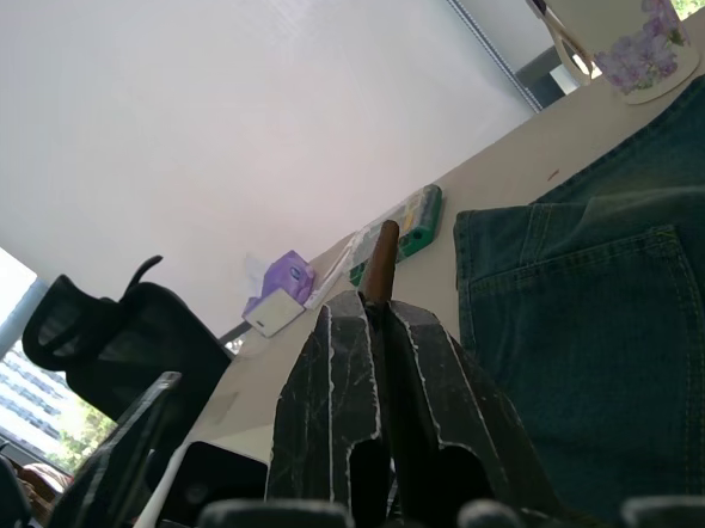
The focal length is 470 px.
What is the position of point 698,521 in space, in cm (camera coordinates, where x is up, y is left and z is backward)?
(-2.6, -3.5, -4.8)

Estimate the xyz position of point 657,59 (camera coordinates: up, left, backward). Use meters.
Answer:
(0.178, -0.265, -0.403)

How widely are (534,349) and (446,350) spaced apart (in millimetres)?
249

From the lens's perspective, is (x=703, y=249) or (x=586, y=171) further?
(x=586, y=171)

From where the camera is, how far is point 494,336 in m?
0.329

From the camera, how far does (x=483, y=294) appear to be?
35.1 centimetres

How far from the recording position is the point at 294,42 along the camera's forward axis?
85.5 centimetres

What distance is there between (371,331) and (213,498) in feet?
0.460

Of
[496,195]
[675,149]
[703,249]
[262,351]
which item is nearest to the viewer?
[703,249]

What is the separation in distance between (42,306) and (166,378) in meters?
1.060

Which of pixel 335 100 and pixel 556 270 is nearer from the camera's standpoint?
pixel 556 270

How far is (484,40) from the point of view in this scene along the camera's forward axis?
0.734 metres

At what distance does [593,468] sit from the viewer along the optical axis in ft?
0.744

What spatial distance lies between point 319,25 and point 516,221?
0.647 m

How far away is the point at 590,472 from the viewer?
0.226 m

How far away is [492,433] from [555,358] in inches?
9.73

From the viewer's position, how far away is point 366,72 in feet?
2.761

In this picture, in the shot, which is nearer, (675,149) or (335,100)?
(675,149)

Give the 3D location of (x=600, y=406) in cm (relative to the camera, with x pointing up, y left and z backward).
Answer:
(-7.4, -12.9, -24.5)

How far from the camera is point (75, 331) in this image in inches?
40.60

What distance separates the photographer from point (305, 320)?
72.7 centimetres

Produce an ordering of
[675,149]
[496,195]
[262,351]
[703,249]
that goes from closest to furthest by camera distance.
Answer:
[703,249] < [675,149] < [496,195] < [262,351]

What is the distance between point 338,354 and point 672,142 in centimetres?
38.6
